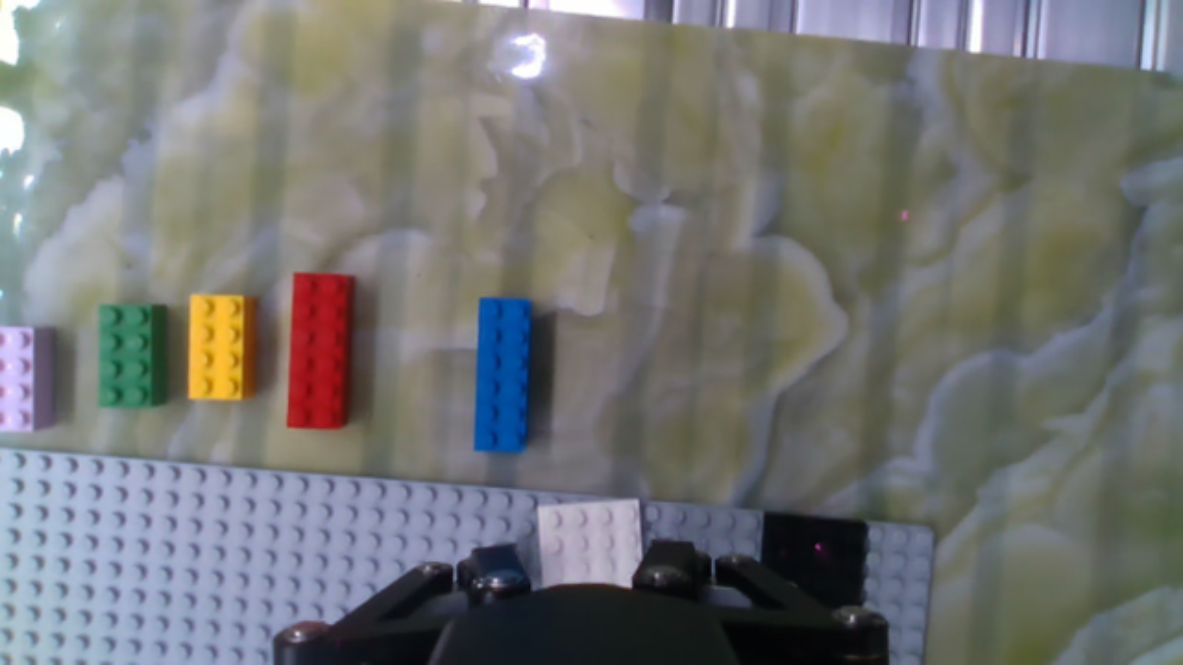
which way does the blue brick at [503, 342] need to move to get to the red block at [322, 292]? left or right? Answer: Left.
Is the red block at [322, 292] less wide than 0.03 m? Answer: Yes.
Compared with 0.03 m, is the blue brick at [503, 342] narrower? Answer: Yes.
